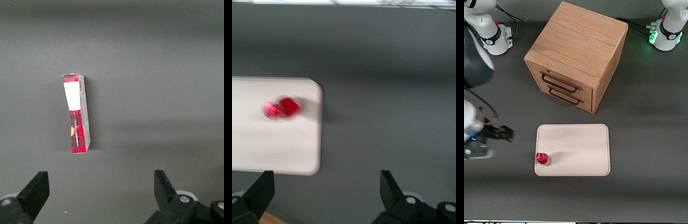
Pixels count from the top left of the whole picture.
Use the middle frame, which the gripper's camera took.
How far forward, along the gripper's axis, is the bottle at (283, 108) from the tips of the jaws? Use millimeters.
290 mm ahead.

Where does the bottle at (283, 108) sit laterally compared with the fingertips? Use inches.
From here, 4.7 in left.

